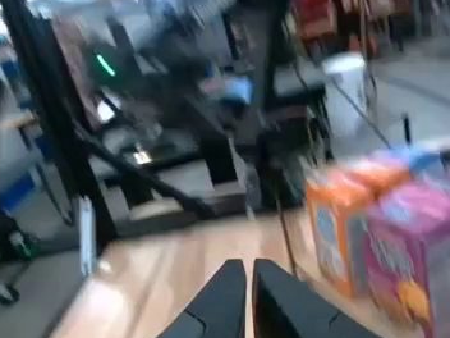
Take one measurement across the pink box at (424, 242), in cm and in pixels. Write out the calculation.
Real size ≈ 14.0 cm
Edges: (398, 326), (445, 179)
Apparent size = √((445 − 398)² + (326 − 179)²) = 154 px
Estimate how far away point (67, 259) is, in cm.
86.4
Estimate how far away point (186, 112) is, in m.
0.544
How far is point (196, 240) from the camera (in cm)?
77.2
